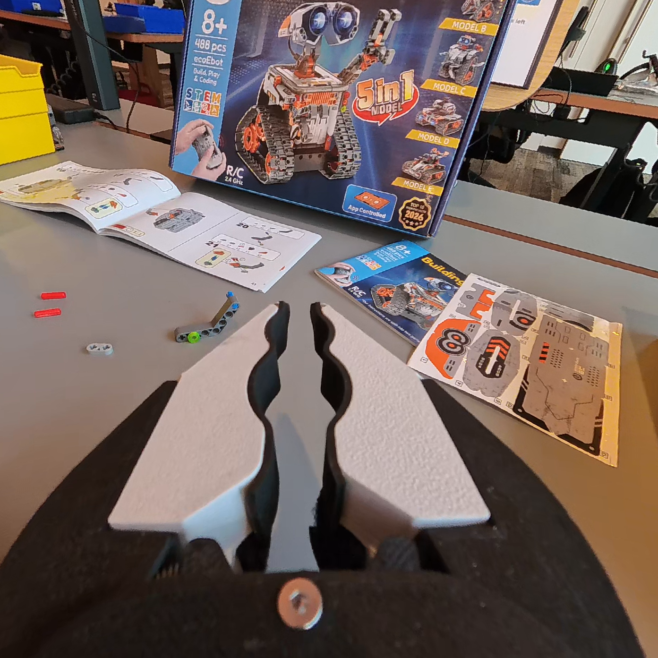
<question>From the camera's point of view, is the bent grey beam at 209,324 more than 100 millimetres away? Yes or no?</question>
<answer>yes</answer>
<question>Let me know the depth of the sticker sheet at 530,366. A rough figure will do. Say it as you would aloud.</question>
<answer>two hundred eighty-five millimetres</answer>
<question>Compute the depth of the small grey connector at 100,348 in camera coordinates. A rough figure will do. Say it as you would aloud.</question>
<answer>two hundred forty-two millimetres</answer>
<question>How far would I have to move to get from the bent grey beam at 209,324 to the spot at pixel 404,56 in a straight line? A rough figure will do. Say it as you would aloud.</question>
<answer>three hundred five millimetres</answer>
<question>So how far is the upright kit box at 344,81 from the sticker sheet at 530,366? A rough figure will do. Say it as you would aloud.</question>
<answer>three hundred twelve millimetres</answer>
